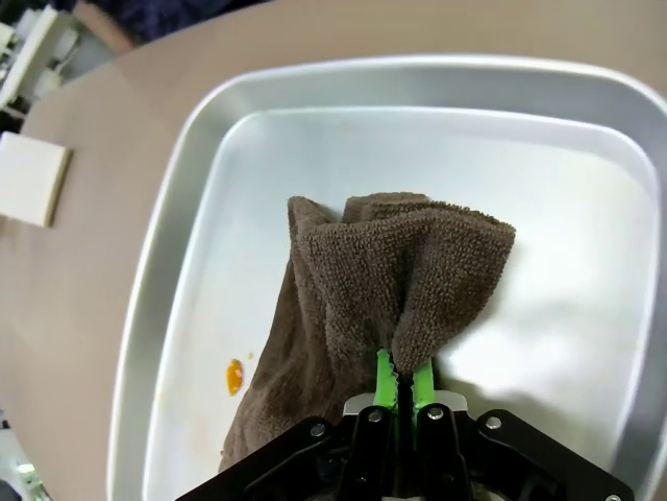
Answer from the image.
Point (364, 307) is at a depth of 13.4 cm.
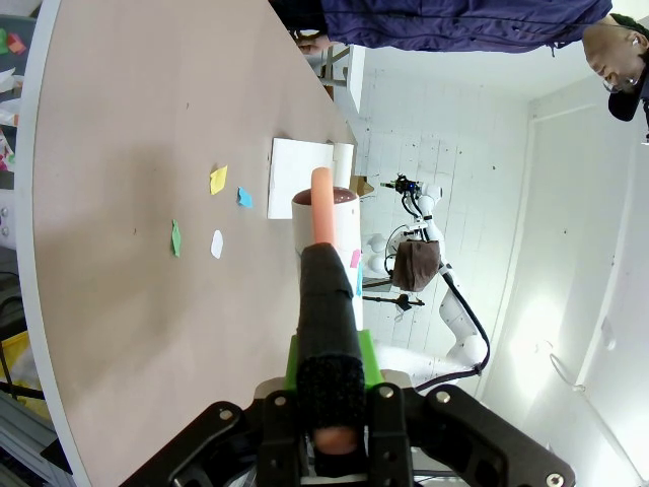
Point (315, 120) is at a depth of 68.4 cm.
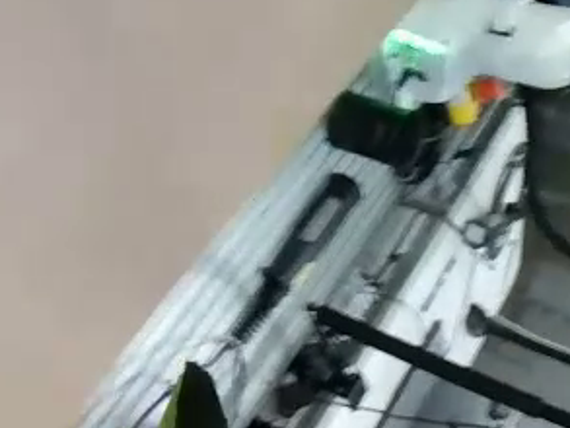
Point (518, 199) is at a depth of 142.3 cm.
